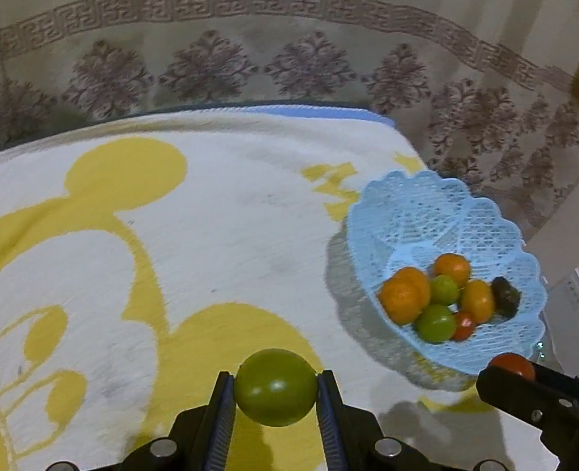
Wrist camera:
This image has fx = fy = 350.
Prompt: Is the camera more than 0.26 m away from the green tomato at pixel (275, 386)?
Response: no

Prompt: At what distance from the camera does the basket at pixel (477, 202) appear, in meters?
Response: I'd estimate 0.346 m.

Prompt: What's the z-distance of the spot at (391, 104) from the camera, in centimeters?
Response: 59.5 cm, roughly.

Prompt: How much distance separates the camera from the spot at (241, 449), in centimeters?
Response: Looks like 21.3 cm.

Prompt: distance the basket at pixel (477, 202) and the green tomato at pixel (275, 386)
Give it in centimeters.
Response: Looks like 33.3 cm.

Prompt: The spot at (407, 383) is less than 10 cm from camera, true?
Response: no

